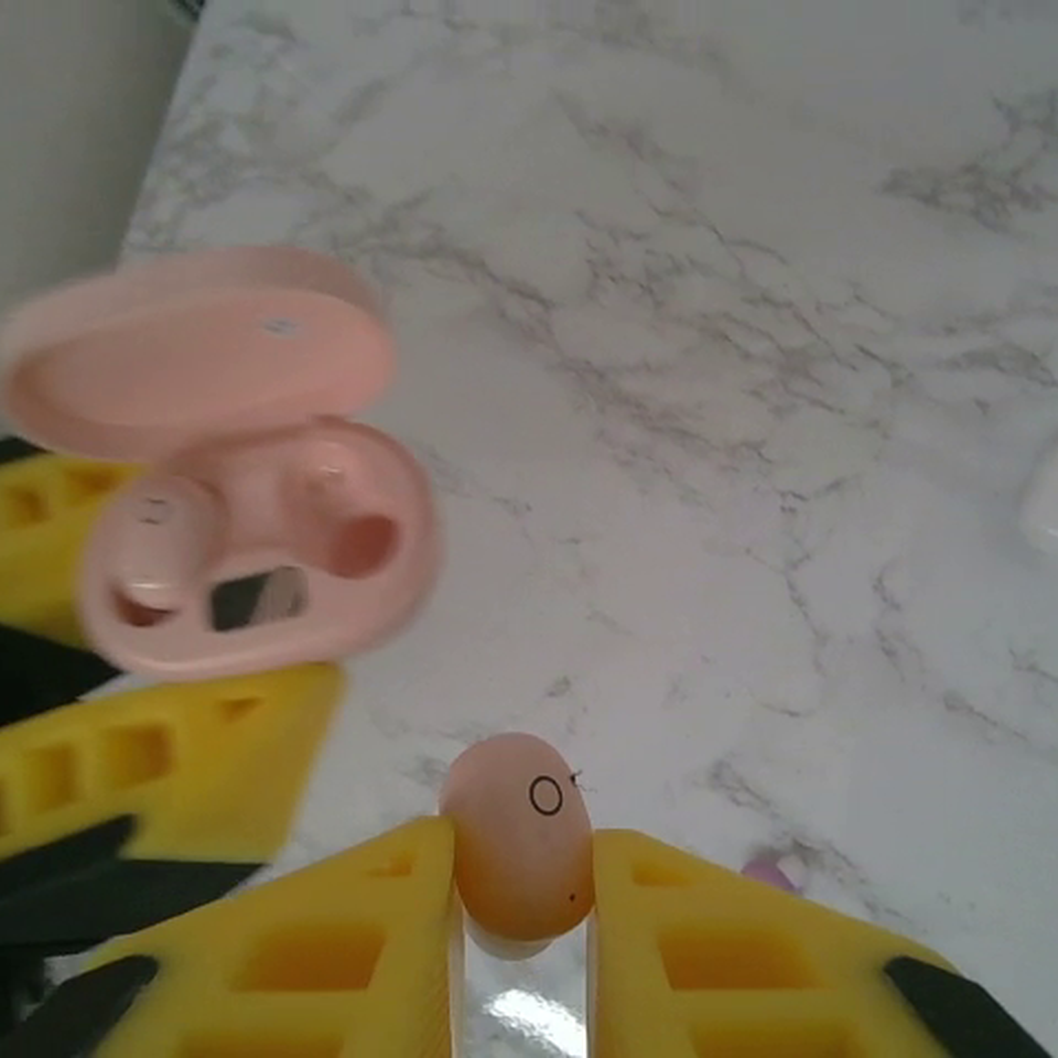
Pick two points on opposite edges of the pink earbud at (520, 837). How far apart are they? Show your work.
Real span ≈ 2.1 cm
Endpoints: (496, 735), (545, 943)
Span in the image = √((545 - 496)² + (943 - 735)²) = 214 px
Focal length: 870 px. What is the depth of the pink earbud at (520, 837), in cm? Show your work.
Distance = focal length · real span / span in the image = 870 · 2.1 / 214 = 8.5 cm
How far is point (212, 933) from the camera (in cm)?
6.8
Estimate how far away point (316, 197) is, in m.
0.571
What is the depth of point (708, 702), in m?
0.378
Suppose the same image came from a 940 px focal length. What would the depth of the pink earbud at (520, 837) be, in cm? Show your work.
Distance = focal length · real span / span in the image = 940 · 2.1 / 214 = 9.2 cm
